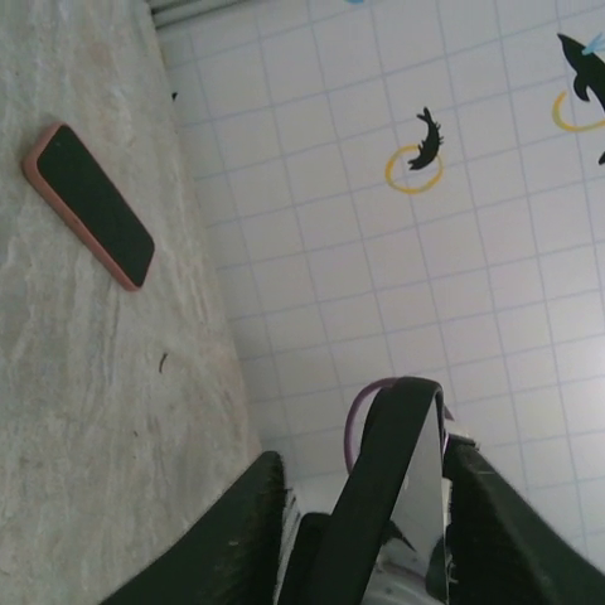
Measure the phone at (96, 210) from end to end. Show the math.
Physical span ≈ 14.7 cm
Opposite edges: (38, 140), (147, 271)
Span in pixels = √((147 − 38)² + (271 − 140)²) = 170 px
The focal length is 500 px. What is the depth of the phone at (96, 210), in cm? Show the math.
Depth = focal length × physical span ÷ span in pixels = 500 × 14.7 ÷ 170 = 43.2 cm
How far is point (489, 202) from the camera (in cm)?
69.3
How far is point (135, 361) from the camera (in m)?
0.46
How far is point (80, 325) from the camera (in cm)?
39.7
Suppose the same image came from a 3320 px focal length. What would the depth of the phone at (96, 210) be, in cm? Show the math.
Depth = focal length × physical span ÷ span in pixels = 3320 × 14.7 ÷ 170 = 287.1 cm
